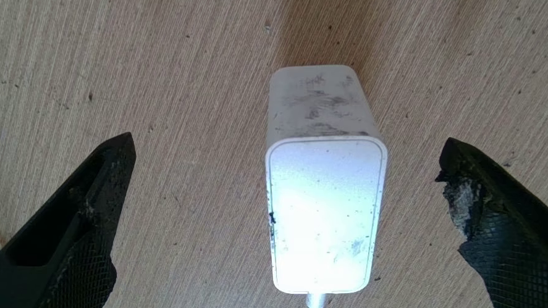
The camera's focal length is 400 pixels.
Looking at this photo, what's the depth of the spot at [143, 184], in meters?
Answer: roughly 0.158 meters
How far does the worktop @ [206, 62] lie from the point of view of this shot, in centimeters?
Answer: roughly 14.2 centimeters
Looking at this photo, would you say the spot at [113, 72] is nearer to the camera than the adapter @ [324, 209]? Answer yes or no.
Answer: no
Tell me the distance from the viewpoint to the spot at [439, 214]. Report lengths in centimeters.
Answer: roughly 15.5 centimeters
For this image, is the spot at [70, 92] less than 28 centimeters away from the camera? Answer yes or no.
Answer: yes
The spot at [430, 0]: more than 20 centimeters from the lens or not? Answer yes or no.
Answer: no
